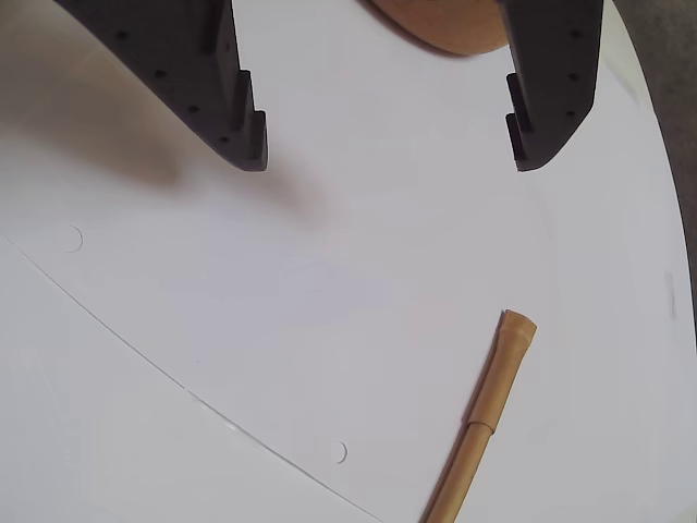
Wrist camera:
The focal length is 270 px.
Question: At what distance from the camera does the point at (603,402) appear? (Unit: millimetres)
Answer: 250 millimetres

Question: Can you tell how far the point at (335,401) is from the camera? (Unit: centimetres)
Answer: 15.7 centimetres

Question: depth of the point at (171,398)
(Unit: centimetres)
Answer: 12.6 centimetres

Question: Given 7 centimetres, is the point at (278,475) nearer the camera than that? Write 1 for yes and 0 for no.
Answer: 0

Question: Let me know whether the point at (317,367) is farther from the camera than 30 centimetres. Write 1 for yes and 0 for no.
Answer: 0

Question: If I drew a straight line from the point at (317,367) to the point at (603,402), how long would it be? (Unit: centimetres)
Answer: 28.8 centimetres

